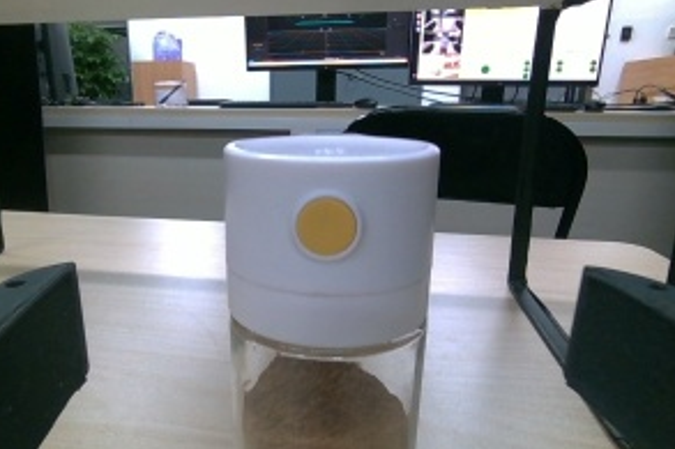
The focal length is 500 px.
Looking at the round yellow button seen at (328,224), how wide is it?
0.014 m.

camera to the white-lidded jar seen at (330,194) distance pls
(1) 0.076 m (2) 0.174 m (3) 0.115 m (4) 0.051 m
(3) 0.115 m

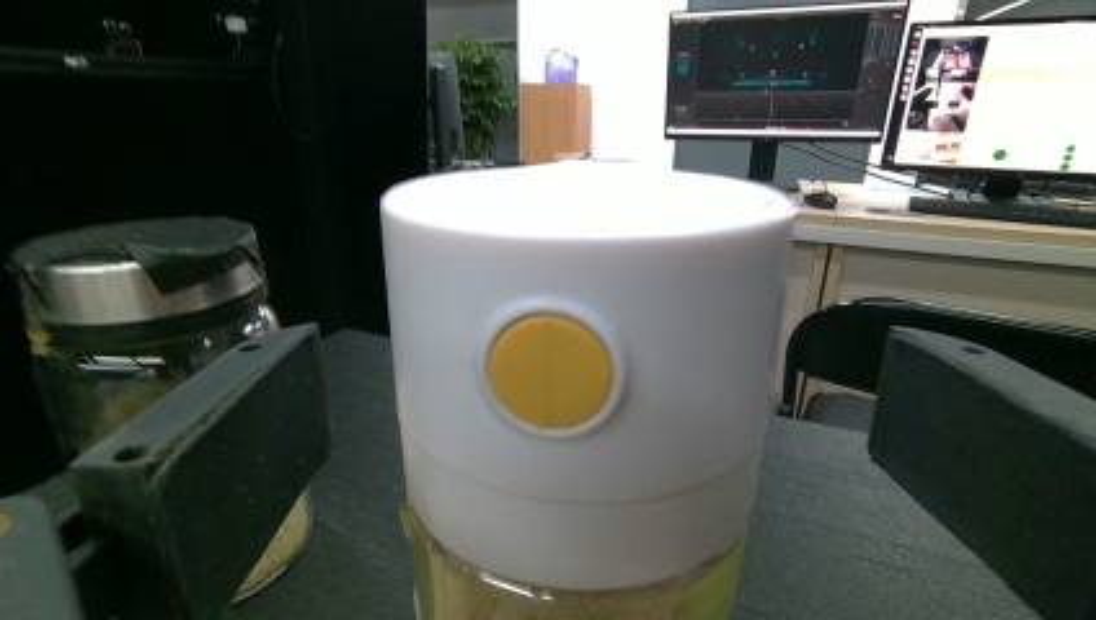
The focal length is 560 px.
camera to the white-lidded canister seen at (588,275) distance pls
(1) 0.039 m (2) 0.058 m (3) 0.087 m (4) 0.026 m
(2) 0.058 m

